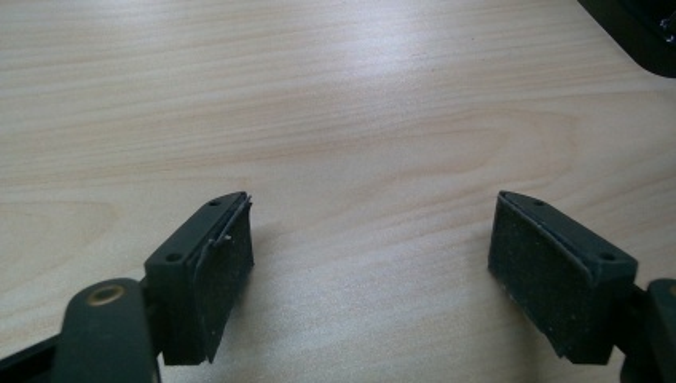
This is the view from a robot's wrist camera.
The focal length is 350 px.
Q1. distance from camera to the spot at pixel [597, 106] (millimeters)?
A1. 137

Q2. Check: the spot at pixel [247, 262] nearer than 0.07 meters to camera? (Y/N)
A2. N

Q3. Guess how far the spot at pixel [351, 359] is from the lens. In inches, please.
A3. 3.6

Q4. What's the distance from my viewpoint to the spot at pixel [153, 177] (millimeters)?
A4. 120

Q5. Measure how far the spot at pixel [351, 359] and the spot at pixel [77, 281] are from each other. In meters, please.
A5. 0.083

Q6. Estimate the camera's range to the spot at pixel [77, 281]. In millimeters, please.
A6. 101

